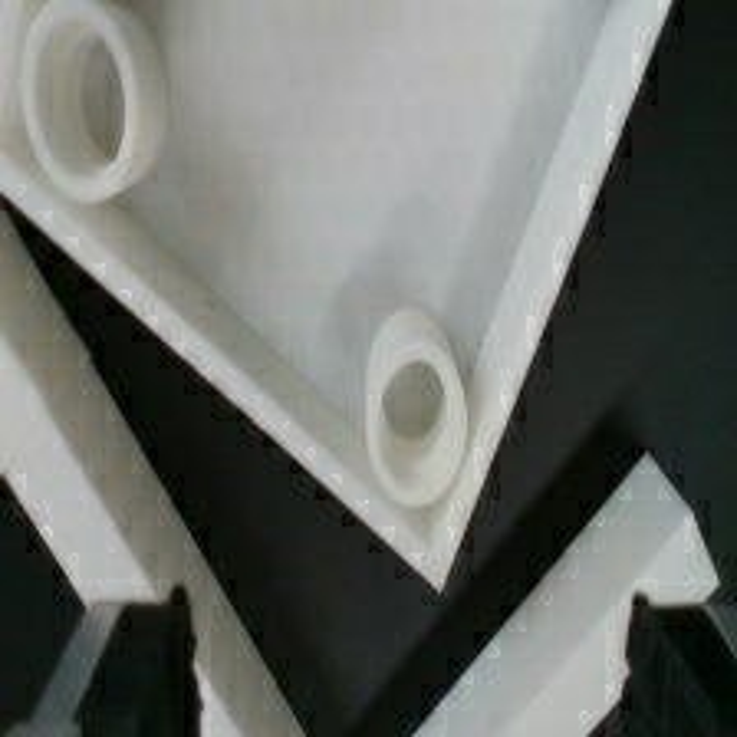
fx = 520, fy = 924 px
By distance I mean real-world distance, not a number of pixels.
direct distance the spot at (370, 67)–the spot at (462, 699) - 13.7 centimeters.
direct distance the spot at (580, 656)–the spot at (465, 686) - 4.5 centimeters.
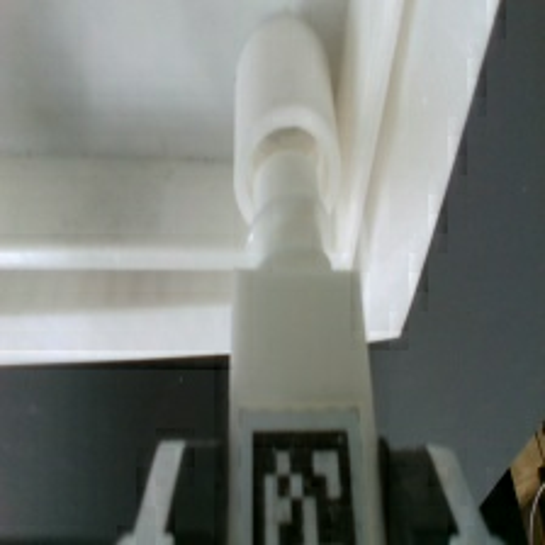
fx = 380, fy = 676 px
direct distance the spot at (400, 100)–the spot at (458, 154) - 6.4 centimeters.
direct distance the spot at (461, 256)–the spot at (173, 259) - 13.6 centimeters.
